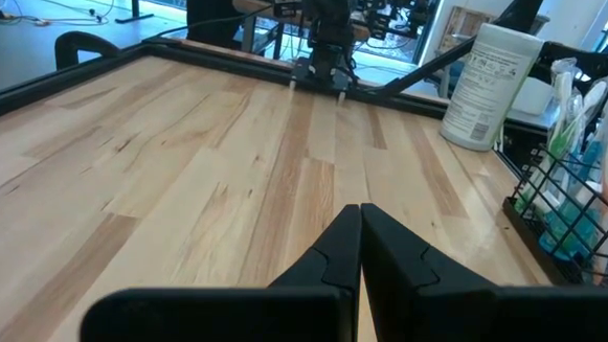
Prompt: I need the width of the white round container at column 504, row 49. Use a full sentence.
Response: The span of the white round container at column 504, row 49 from edge to edge is 98 mm.

